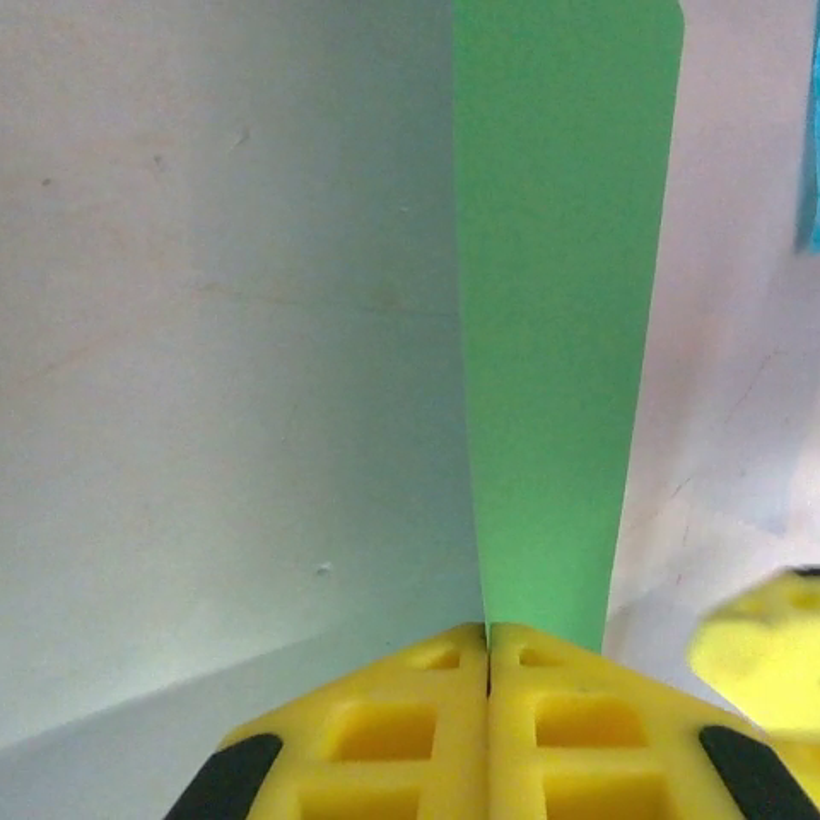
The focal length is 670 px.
Which way is the thin bright green paper sheet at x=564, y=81 from the fingertips, left or right, and how far in inches? Centering the tool tip on the thin bright green paper sheet calls for a sideways translation of 0.5 inches right.
How far ahead of the fingertips, in the direction they point, is the thin bright green paper sheet in inches? The gripper's remaining advance to be level with the thin bright green paper sheet is 2.5 inches.
Vertically, in the tool's frame, how far is it from the tool tip's line to the thin bright green paper sheet in inches? In the tool frame, the up-or-down offset from the tool line to the thin bright green paper sheet is 2.9 inches up.
